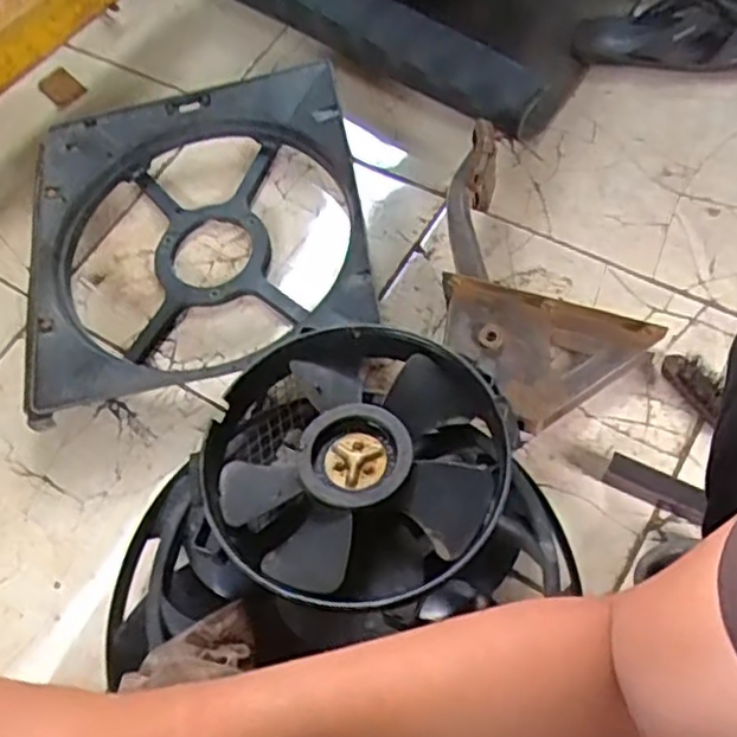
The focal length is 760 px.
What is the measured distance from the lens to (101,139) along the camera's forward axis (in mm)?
1030

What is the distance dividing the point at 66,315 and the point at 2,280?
0.504ft

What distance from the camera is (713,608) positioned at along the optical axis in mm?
339

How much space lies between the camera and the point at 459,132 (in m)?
1.022

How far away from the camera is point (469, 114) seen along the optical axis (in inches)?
38.99

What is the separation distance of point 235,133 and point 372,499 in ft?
1.893

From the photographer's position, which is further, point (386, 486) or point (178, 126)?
point (178, 126)

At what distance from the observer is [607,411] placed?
0.843m

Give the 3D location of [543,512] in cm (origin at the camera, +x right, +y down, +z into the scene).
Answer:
(17.2, 14.1, 74.8)

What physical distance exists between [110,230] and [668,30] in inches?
29.98

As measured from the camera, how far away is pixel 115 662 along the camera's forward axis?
0.764 m

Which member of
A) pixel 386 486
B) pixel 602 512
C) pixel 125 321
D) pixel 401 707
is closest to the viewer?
pixel 401 707

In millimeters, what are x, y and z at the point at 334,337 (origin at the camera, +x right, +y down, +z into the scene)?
(-36, -34, 822)

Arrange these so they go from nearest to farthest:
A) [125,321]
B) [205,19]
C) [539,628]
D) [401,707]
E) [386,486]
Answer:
1. [401,707]
2. [539,628]
3. [386,486]
4. [125,321]
5. [205,19]

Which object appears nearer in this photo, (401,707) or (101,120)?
(401,707)

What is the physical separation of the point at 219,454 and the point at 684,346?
532 millimetres

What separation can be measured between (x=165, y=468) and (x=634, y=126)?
72.8 centimetres

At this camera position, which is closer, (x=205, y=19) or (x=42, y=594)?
(x=42, y=594)

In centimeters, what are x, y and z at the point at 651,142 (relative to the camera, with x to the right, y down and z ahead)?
(35.7, -28.5, 96.2)

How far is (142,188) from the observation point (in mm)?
1056

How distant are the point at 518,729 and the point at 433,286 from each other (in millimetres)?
646

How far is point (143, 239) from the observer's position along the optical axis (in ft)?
3.350

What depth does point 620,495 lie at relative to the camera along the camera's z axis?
0.802m
